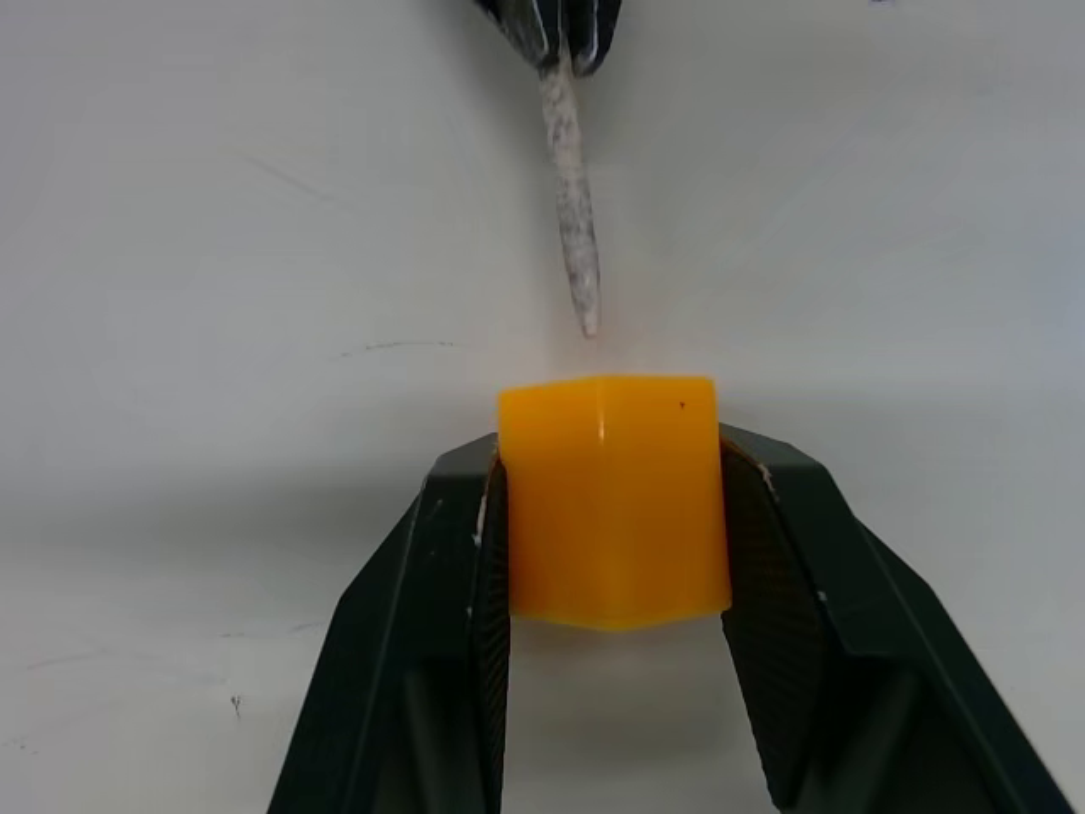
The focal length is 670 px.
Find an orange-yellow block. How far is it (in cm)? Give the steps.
Pixel: (607, 457)
Endpoints: (604, 377), (622, 629)
Span in the image = √((622 - 604)² + (629 - 377)²) = 253 px
Physical span ≈ 2.9 cm
Distance = focal length × physical span / span in the image = 670 × 2.9 / 253 = 7.7 cm
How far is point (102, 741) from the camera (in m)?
0.092
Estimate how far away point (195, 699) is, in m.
0.094
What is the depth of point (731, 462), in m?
0.083
